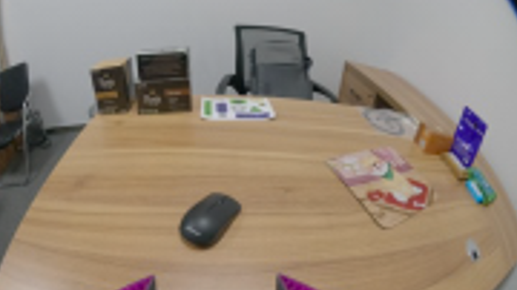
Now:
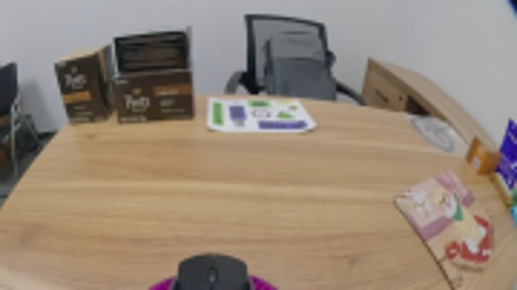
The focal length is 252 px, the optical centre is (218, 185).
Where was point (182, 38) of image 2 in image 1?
[183, 57]
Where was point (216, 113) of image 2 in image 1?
[206, 107]
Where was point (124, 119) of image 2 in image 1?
[142, 111]
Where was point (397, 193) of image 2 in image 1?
[330, 157]
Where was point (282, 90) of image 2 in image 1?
[264, 90]
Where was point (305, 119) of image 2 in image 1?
[269, 111]
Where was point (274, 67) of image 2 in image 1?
[257, 71]
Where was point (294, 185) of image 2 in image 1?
[254, 150]
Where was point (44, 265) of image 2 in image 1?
[96, 195]
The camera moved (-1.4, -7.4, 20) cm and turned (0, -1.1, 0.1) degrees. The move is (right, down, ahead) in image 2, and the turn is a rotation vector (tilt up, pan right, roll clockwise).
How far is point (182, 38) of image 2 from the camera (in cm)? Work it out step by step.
Same point in image 1: (183, 57)
Lens distortion: too large to triangulate
Depth ≈ 36.1 cm
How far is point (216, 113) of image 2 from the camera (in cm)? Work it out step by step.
Same point in image 1: (206, 107)
Lens distortion: small
With the camera's turn undone = (206, 107) rotated by (0, 1.1, -0.1) degrees = (211, 107)
Disparity in y = 107 - 113 = -6 px, too small to triangulate
Depth ≈ 47.4 cm
